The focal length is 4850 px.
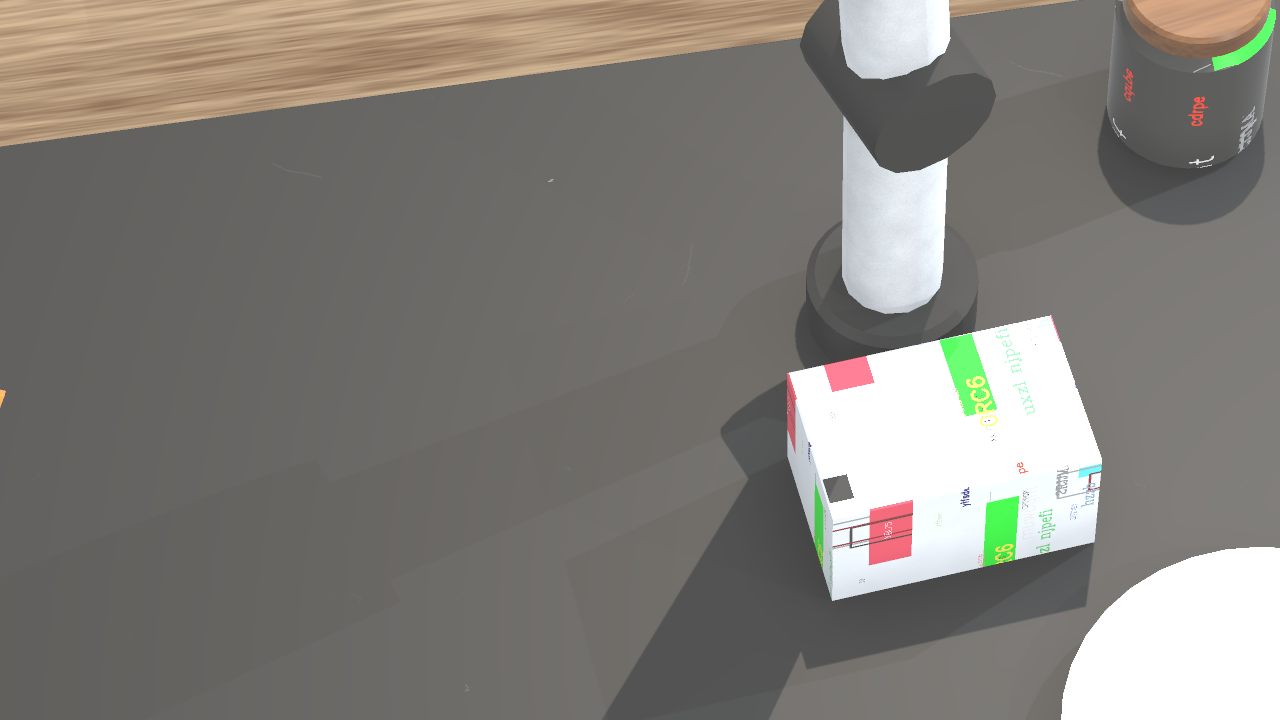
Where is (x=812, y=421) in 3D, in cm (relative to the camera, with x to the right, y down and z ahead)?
(7.7, 2.7, 215.3)

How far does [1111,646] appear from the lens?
2150 mm

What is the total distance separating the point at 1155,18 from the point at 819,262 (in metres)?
0.19

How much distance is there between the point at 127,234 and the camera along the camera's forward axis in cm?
230.8

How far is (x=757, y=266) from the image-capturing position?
2.29m

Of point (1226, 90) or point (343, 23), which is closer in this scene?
point (1226, 90)

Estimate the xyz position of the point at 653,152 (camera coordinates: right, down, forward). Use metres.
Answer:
(0.006, -0.100, 2.326)

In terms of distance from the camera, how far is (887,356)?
7.124 feet

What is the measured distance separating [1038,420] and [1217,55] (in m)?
0.21

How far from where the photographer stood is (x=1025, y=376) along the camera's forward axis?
7.098 feet

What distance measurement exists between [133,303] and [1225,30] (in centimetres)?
52.6

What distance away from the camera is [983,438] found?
2.15 m

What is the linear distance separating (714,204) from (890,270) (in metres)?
0.14

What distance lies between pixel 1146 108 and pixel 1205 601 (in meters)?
0.25

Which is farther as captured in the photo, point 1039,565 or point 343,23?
point 343,23

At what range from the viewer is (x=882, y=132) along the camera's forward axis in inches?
81.89

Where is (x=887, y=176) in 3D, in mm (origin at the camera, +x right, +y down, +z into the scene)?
(109, -81, 2138)

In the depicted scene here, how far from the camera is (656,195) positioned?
2.31 metres

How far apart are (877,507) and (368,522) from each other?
0.802 feet

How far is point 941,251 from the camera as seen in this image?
2.21m
